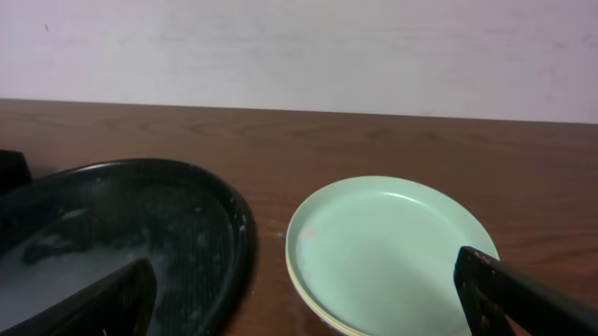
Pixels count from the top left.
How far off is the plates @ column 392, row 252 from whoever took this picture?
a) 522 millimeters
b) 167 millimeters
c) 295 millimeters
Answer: c)
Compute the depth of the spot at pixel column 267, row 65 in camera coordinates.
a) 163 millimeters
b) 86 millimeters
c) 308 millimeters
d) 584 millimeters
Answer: d)
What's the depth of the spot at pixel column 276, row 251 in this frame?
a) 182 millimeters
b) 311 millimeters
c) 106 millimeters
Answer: b)
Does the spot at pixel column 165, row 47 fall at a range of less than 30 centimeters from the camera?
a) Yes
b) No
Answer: b)
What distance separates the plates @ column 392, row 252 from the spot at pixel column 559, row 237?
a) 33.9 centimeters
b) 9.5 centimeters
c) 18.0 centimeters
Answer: c)
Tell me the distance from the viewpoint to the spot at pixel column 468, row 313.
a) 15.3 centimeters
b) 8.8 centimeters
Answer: b)
